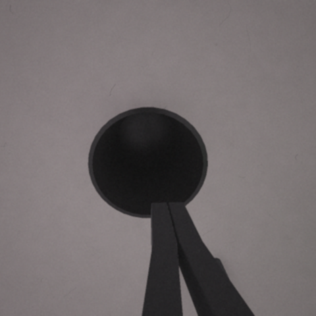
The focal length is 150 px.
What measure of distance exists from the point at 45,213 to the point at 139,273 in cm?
20.0

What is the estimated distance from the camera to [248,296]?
313 millimetres

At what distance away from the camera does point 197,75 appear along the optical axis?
0.588ft

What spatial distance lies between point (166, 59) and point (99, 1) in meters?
0.087

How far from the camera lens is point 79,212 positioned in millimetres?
224

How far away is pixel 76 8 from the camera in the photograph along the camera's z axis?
0.480 ft

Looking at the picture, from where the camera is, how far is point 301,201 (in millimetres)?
248

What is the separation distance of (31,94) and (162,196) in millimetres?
197

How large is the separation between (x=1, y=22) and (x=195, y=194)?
26.2 cm

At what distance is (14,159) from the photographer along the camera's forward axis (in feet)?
0.617

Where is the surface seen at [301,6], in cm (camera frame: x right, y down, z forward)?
(13.9, -14.9, 17.0)

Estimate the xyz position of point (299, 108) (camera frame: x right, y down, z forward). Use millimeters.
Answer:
(164, -58, 203)

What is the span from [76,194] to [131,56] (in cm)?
20.0

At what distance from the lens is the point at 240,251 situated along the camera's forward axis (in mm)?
273

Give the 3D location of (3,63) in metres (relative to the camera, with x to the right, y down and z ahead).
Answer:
(-0.180, -0.110, 0.152)

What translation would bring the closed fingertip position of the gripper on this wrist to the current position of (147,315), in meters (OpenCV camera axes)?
(-0.008, 0.017, -0.051)

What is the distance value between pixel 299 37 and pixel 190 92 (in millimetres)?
118

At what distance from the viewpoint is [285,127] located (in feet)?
0.685

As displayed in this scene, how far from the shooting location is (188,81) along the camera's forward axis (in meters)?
0.180
